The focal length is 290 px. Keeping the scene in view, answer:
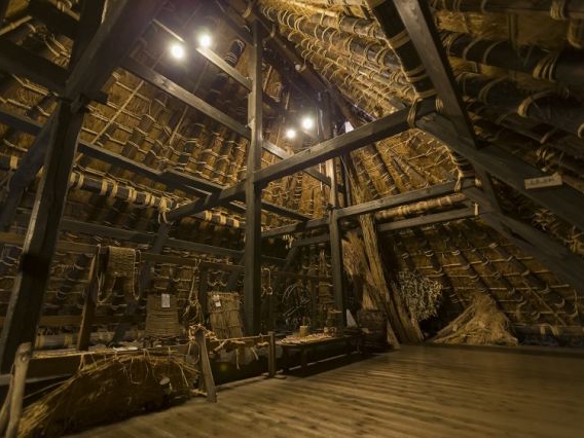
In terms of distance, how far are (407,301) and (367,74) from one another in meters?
5.73

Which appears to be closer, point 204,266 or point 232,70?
point 204,266

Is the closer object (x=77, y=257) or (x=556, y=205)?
(x=556, y=205)

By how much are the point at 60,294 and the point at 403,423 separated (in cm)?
615

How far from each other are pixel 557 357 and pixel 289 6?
22.5 ft

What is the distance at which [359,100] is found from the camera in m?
5.69

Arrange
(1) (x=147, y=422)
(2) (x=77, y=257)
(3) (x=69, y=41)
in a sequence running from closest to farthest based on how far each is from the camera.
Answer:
(1) (x=147, y=422)
(3) (x=69, y=41)
(2) (x=77, y=257)

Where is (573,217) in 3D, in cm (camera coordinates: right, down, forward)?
(215, -1, 233)

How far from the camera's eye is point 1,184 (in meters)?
4.01

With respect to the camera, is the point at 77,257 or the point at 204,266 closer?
the point at 204,266

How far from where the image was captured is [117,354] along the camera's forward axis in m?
2.25

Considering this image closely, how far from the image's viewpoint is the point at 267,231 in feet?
22.2

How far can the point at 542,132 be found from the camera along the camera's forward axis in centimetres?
253

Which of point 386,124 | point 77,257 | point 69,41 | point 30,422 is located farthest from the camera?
point 77,257

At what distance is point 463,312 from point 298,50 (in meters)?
7.33

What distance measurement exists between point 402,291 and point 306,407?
5932mm

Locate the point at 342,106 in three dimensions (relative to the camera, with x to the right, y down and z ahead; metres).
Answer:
(1.17, -2.64, 6.84)

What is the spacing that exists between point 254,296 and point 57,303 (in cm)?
441

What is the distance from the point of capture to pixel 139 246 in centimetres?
623

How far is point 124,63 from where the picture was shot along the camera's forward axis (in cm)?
309

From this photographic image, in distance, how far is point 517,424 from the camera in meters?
2.05

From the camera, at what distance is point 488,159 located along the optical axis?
2.57 metres

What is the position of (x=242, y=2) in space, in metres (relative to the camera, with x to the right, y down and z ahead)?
(-0.89, -3.81, 5.05)
